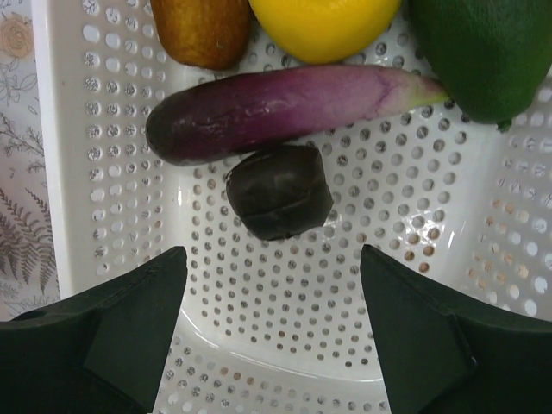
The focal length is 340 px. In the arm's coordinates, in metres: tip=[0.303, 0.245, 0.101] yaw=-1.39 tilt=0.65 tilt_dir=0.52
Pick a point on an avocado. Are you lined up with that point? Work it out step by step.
Avocado: pixel (487, 47)
Going straight down, the gripper lands at: (289, 231)
Offset right in the image ≈ 0.082 m
Offset up in the image ≈ 0.086 m
Image right, in the arm's axes = (cos(yaw), sin(yaw)) = (cos(-1.39), sin(-1.39)) = (0.180, -0.984)
Image up, in the arm's axes = (-sin(yaw), cos(yaw)) = (0.984, 0.180)
Move = offset right × image right + offset up × image up = 0.082 × (0.180, -0.984) + 0.086 × (0.984, 0.180) = (0.099, -0.065) m
Goal = tip + move = (0.303, 0.245) + (0.099, -0.065) = (0.402, 0.180) m
Length of the move = √(0.099² + (-0.065)²) = 0.118 m
Lined up (within 0.02 m)? 0.118 ≥ 0.02, so no
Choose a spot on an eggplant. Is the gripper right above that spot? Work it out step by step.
Eggplant: pixel (240, 114)
Going straight down, the gripper lands at: (289, 231)
Offset right in the image ≈ -0.027 m
Offset up in the image ≈ 0.060 m
Image right, in the arm's axes = (cos(yaw), sin(yaw)) = (cos(-1.39), sin(-1.39)) = (0.180, -0.984)
Image up, in the arm's axes = (-sin(yaw), cos(yaw)) = (0.984, 0.180)
Move = offset right × image right + offset up × image up = -0.027 × (0.180, -0.984) + 0.060 × (0.984, 0.180) = (0.054, 0.037) m
Goal = tip + move = (0.303, 0.245) + (0.054, 0.037) = (0.357, 0.282) m
Length of the move = √(0.054² + 0.037²) = 0.065 m
Lined up (within 0.02 m)? 0.065 ≥ 0.02, so no
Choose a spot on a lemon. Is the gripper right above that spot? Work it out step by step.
Lemon: pixel (316, 30)
Going straight down, the gripper lands at: (289, 231)
Offset right in the image ≈ 0.013 m
Offset up in the image ≈ 0.094 m
Image right, in the arm's axes = (cos(yaw), sin(yaw)) = (cos(-1.39), sin(-1.39)) = (0.180, -0.984)
Image up, in the arm's axes = (-sin(yaw), cos(yaw)) = (0.984, 0.180)
Move = offset right × image right + offset up × image up = 0.013 × (0.180, -0.984) + 0.094 × (0.984, 0.180) = (0.095, 0.004) m
Goal = tip + move = (0.303, 0.245) + (0.095, 0.004) = (0.398, 0.249) m
Length of the move = √(0.095² + 0.004²) = 0.095 m
Lined up (within 0.02 m)? 0.095 ≥ 0.02, so no
